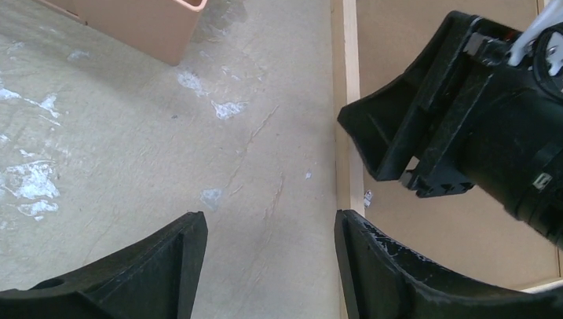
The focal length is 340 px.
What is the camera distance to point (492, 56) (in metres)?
0.149

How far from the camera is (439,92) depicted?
17.0cm

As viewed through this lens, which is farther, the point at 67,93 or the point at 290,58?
the point at 290,58

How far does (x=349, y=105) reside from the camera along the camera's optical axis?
0.812 ft

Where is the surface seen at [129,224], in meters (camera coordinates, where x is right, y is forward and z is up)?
(-0.104, 0.233, -0.045)

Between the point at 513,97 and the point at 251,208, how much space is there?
188 mm

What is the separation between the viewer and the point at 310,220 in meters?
0.290

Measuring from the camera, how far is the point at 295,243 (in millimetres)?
282

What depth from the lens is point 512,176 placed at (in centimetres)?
15.3

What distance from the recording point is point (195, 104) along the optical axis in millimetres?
258

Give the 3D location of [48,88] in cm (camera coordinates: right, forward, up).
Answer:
(-15.1, 22.1, 4.6)

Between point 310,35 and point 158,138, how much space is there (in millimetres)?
163

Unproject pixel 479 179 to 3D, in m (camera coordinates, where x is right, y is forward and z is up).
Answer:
(0.103, 0.172, -0.010)

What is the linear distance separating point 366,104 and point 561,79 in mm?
108

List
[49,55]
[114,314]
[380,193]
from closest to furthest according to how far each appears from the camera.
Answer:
[114,314] < [49,55] < [380,193]

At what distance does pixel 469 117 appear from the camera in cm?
16.4

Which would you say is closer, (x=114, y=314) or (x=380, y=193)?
(x=114, y=314)

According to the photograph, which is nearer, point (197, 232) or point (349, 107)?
point (197, 232)

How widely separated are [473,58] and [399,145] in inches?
2.34

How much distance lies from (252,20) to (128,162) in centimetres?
15.2

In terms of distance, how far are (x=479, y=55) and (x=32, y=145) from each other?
0.847 ft

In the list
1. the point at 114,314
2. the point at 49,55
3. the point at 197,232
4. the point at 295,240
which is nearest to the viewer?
the point at 114,314

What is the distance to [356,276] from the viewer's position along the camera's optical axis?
4.71 inches
